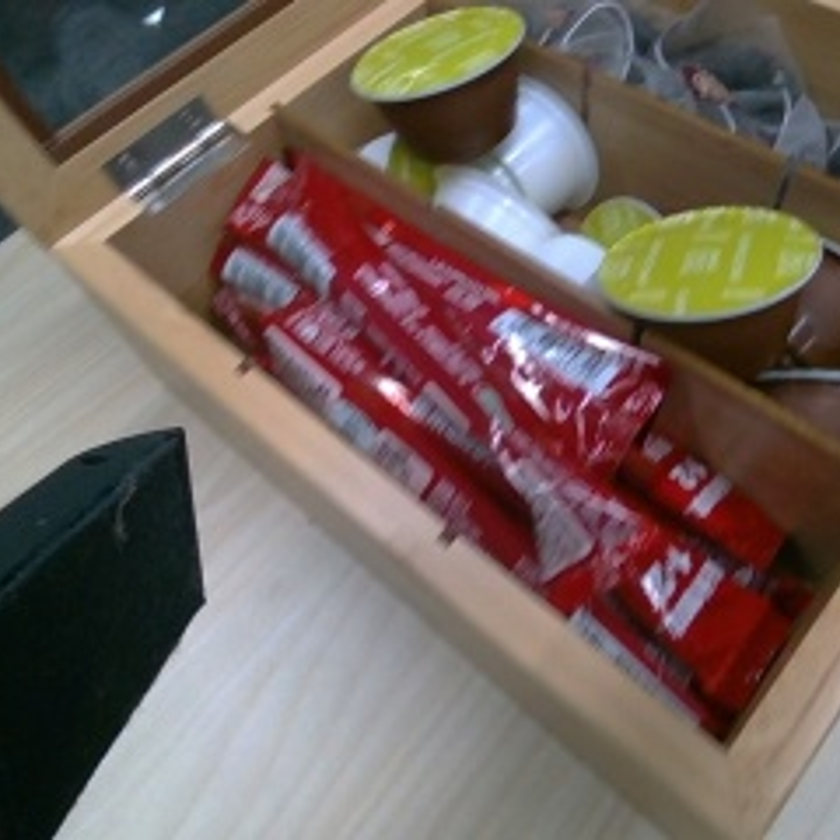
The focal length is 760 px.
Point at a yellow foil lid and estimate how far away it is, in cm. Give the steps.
Position in the image: (719, 260)
Endpoints: (603, 264), (817, 264)
Size in pixels = 817 - 603 = 214 px
True size ≈ 5.2 cm
Distance = focal length * true size / size in pixels = 760 * 5.2 / 214 = 18.5 cm
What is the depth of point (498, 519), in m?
0.173
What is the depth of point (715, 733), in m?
0.161
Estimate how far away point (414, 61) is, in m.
0.222
